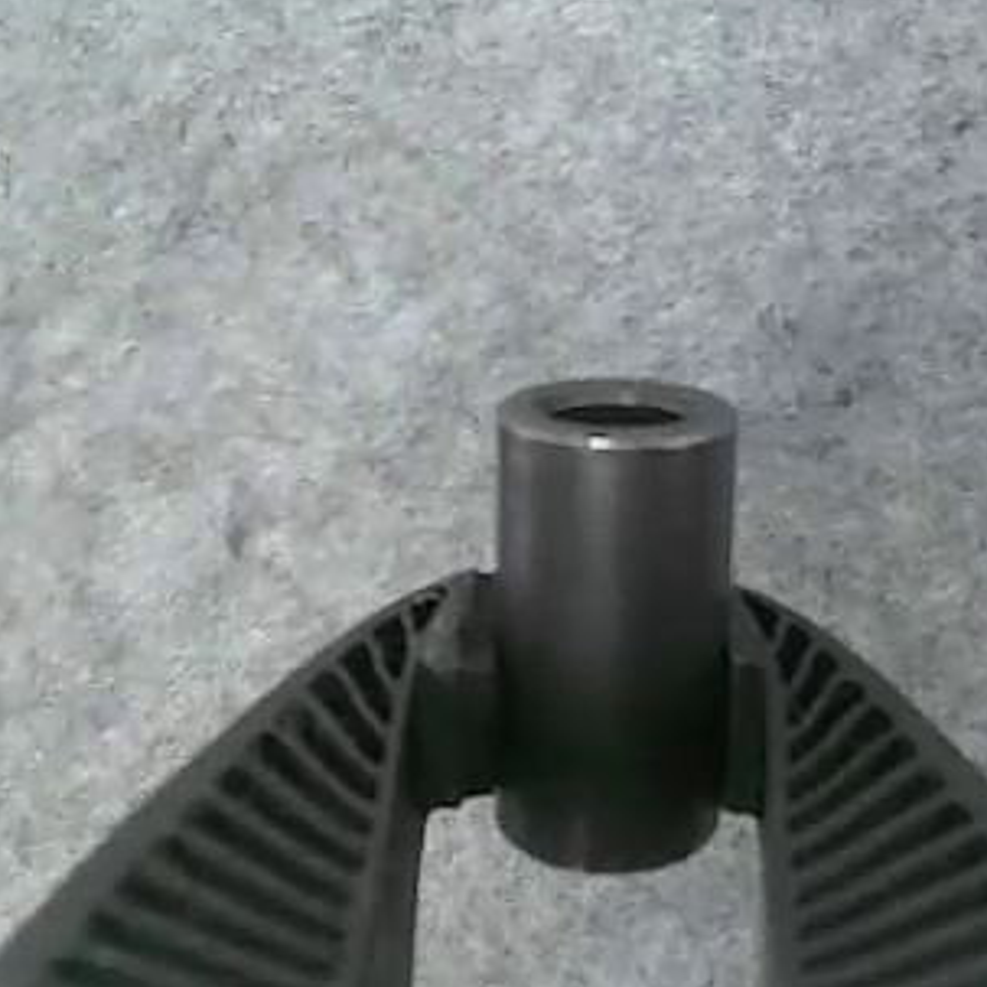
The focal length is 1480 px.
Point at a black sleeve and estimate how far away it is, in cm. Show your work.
Position in the image: (614, 529)
Endpoints: (614, 379), (614, 871)
Span in pixels = 871 − 379 = 492 px
Real span ≈ 4.3 cm
Depth = focal length × real span ÷ span in pixels = 1480 × 4.3 ÷ 492 = 12.9 cm
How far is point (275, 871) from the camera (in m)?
0.095
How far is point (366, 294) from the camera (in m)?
0.270
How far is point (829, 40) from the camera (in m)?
0.271
